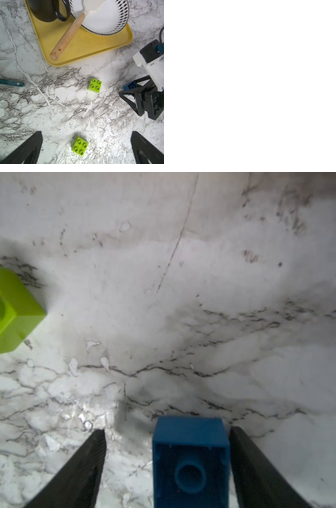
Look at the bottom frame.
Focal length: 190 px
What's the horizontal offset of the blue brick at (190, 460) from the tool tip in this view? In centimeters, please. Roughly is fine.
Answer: right 1cm
